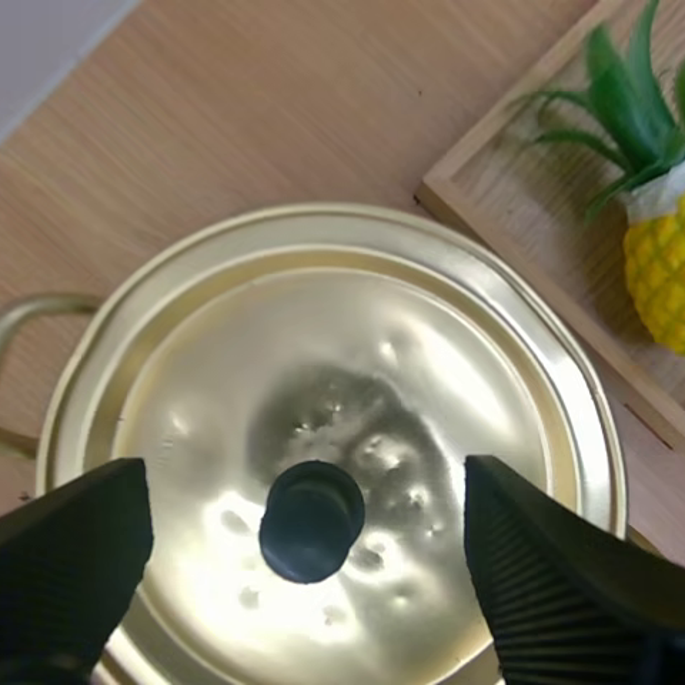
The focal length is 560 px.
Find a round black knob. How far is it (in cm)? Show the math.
Pixel: (310, 520)
Opposite edges: (291, 582), (331, 464)
Apparent size = √((331 - 291)² + (582 - 464)²) = 125 px
Actual size ≈ 3.2 cm
Distance from the camera = focal length × actual size / apparent size = 560 × 3.2 / 125 = 14.3 cm
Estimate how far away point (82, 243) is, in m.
0.24
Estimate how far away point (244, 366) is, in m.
0.17
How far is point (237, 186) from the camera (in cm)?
24.3
